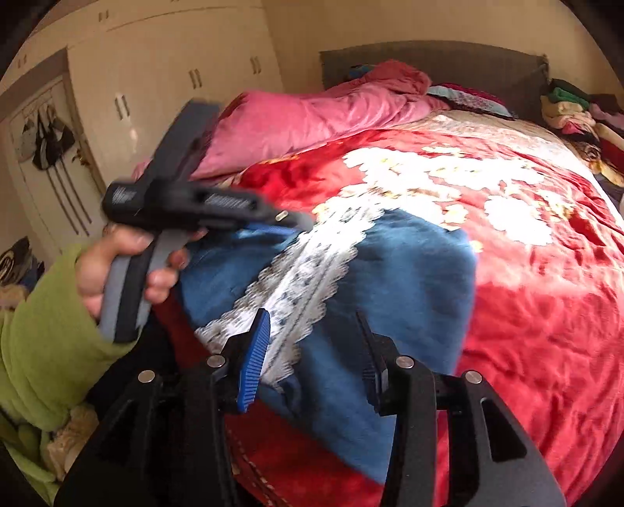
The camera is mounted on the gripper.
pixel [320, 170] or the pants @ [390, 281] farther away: pixel [320, 170]
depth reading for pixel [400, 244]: 19.6 cm
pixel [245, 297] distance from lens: 20.9 cm
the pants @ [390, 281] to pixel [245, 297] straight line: 12.5 cm
